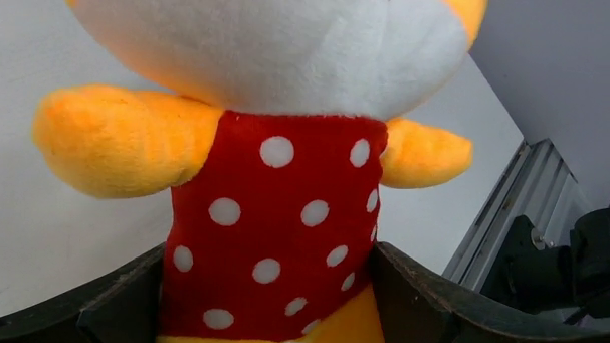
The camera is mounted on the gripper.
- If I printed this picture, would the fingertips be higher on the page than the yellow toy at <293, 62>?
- no
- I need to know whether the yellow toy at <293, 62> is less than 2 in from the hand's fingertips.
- no
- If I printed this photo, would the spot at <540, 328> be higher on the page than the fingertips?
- no
